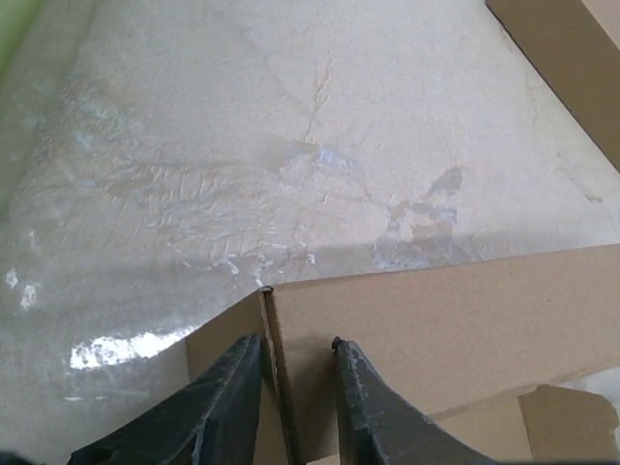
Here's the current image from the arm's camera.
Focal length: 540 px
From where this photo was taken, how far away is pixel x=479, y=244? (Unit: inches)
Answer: 12.3 in
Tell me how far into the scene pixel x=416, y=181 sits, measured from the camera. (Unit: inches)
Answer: 12.0 in
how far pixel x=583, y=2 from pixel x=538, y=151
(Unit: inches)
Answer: 3.9 in
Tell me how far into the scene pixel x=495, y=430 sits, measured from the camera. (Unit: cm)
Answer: 27.7 cm
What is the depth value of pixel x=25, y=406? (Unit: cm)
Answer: 19.1 cm
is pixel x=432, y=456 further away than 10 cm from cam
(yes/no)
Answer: No
